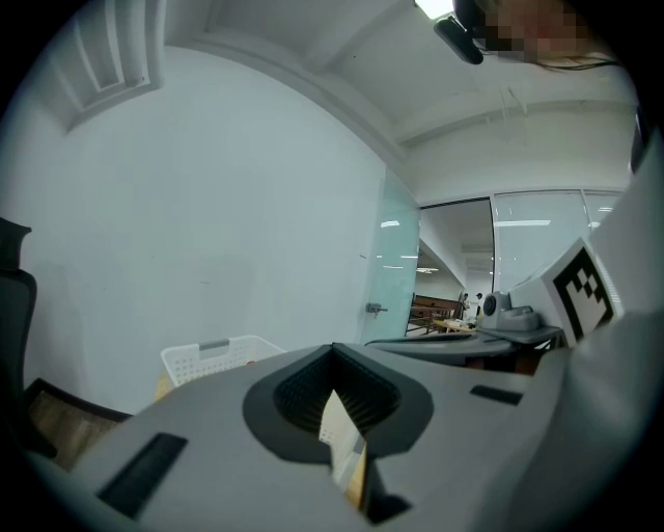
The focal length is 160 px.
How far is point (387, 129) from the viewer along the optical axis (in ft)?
5.56

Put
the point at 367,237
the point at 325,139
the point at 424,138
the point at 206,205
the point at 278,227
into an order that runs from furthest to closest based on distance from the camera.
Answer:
the point at 424,138
the point at 367,237
the point at 325,139
the point at 278,227
the point at 206,205

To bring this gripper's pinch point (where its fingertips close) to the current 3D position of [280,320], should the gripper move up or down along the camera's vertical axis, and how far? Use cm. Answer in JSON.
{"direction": "down", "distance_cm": 27.5}

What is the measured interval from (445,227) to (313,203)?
11.166 feet

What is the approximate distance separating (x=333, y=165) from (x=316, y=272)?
81.5 centimetres

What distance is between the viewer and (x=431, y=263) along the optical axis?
152.08 inches

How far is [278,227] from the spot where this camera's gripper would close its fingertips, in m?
0.86

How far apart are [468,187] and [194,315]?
8.961ft

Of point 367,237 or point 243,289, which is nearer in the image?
point 243,289

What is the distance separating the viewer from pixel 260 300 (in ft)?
2.69

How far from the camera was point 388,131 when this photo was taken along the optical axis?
1.72 m

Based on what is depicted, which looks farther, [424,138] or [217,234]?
[424,138]

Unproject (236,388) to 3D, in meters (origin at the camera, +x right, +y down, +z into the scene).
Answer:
(-0.044, 0.057, 0.055)

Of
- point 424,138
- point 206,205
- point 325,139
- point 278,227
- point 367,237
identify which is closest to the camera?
point 206,205

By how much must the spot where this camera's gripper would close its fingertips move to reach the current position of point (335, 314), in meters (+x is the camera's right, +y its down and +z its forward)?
(0.035, 0.312, 1.046)

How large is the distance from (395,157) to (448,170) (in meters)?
0.81

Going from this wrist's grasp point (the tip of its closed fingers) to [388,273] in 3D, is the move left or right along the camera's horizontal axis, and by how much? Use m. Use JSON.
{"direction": "right", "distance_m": 0.542}

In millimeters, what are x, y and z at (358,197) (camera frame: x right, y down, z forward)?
(240, -576, 1248)

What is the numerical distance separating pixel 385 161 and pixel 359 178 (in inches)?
42.06

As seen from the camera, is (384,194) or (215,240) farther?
(384,194)

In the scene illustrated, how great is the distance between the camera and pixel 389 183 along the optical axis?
1.40m

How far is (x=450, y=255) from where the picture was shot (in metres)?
3.54

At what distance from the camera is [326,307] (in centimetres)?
109.9

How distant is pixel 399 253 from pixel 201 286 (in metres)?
1.65

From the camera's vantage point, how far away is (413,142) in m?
1.95

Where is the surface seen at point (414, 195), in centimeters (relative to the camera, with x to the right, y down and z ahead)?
(119.0, -99.2, 194.2)

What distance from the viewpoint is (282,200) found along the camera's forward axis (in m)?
0.86
